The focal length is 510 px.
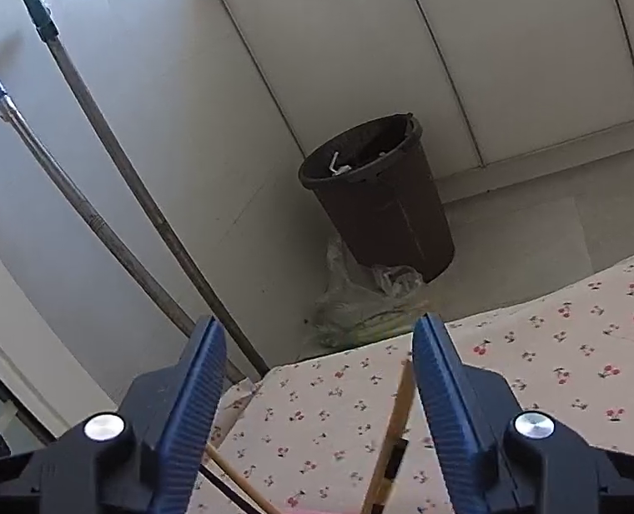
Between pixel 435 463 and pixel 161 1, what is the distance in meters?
0.91

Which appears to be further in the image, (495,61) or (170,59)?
(495,61)

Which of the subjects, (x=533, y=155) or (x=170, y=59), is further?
(x=533, y=155)

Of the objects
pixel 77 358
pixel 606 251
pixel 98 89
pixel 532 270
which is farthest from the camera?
pixel 532 270

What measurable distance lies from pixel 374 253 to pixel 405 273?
0.08 meters

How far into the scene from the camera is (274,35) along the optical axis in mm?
1071

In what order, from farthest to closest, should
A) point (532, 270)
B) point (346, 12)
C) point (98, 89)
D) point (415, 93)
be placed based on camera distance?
point (415, 93), point (346, 12), point (532, 270), point (98, 89)

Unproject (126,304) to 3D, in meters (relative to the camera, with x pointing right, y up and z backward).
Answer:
(-0.265, -0.070, -0.683)

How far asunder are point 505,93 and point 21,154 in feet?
3.05

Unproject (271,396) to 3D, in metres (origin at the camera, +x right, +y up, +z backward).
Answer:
(-0.051, -0.158, -0.565)

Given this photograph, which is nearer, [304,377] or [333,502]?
[333,502]

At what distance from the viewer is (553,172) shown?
110.1 cm

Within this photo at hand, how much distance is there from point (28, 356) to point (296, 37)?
89.4 centimetres

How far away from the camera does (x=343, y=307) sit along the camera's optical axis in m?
1.01

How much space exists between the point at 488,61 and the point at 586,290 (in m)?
0.70

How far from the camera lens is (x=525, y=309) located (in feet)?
1.55

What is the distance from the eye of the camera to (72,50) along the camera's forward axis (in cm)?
66.8

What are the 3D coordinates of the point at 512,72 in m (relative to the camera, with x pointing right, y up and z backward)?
(0.414, 0.381, -0.977)

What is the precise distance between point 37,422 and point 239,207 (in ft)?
2.06

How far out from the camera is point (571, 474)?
0.201ft

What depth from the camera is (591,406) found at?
1.145 feet

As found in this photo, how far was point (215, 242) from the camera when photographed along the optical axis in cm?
89.5

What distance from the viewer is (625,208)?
90.0cm
